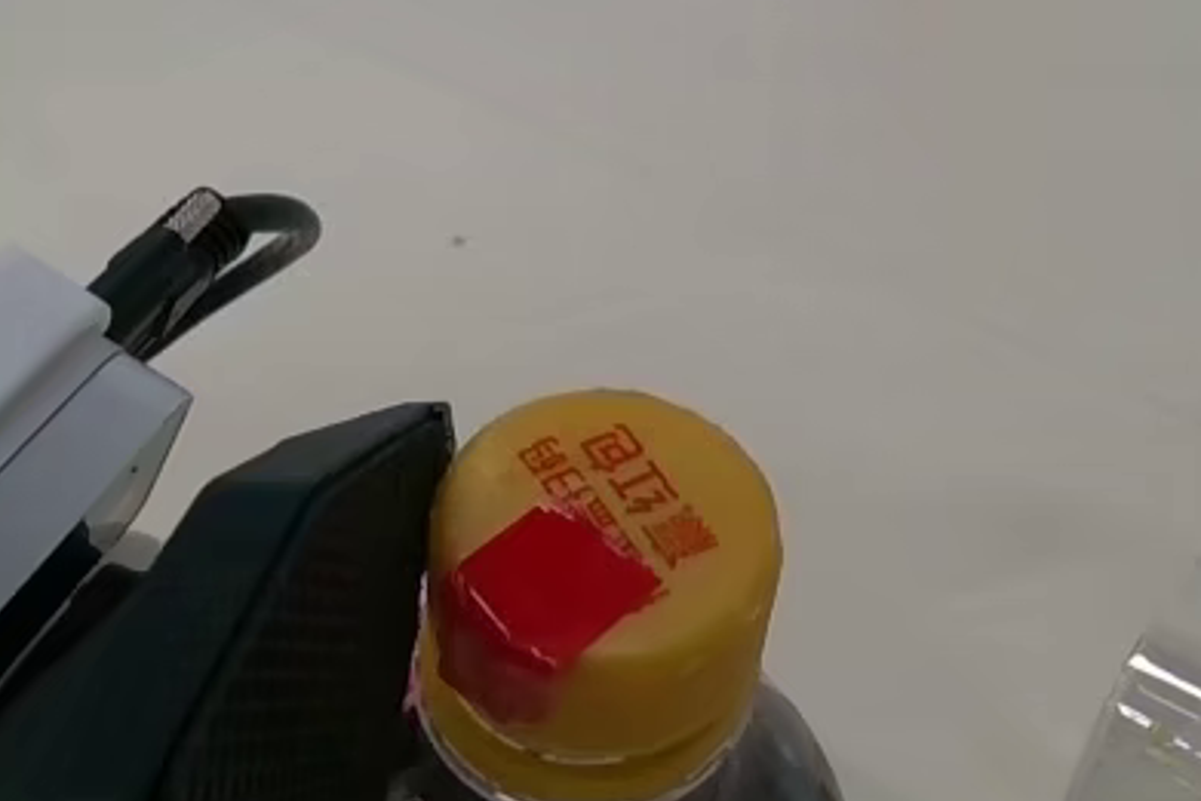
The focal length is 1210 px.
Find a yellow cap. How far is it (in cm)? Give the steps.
Pixel: (606, 566)
Edge pixels: (432, 583), (768, 617)
Span in the image = √((768 − 432)² + (617 − 583)²) = 338 px
Actual span ≈ 2.6 cm
Distance from the camera = focal length × actual span ÷ span in the image = 1210 × 2.6 ÷ 338 = 9.3 cm
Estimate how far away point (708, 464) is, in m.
0.100
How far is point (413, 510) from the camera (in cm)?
8.9
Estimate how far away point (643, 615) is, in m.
0.090
